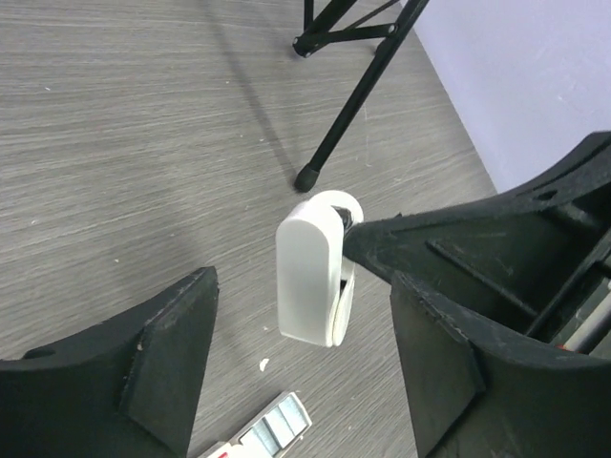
Operator: Please estimate how far point (569, 224) lies from the short stapler at (310, 277). Give it in inches. No need to be exact.
Robot: Around 4 inches, point to point.
Operator: Tell me the distance between point (212, 297) and point (579, 226). Give it in inches. No need to be exact.
Robot: Somewhere around 5 inches.
Operator: Would point (212, 297) be farther from the viewpoint than point (65, 242)? Write 1 for yes and 0 for no.
Robot: 0
Operator: In this picture, how far from the camera is point (579, 226) in inches? No need to be exact.
Robot: Maybe 6 inches.
Operator: Depth of point (399, 176) from the viewer in inches? No need to be exact.
Robot: It's about 20 inches away.
